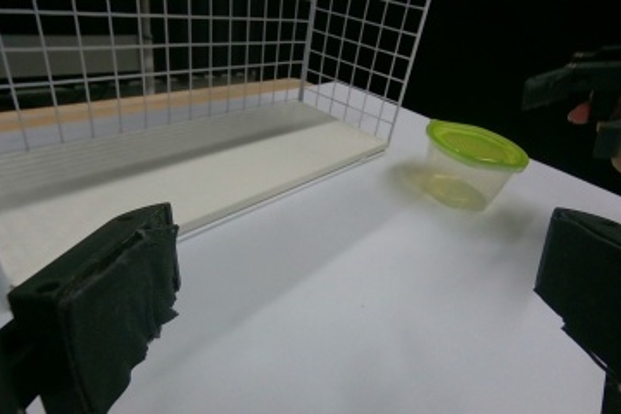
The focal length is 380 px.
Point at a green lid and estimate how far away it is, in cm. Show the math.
Pixel: (468, 142)
Edge pixels: (429, 127), (525, 166)
Span in the image = sqrt((525 - 429)^2 + (166 - 127)^2) = 104 px
Actual span ≈ 10.0 cm
Depth = focal length * actual span / span in the image = 380 * 10.0 / 104 = 36.5 cm
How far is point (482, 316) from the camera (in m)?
0.265
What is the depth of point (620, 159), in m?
0.315
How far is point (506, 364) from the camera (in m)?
0.233
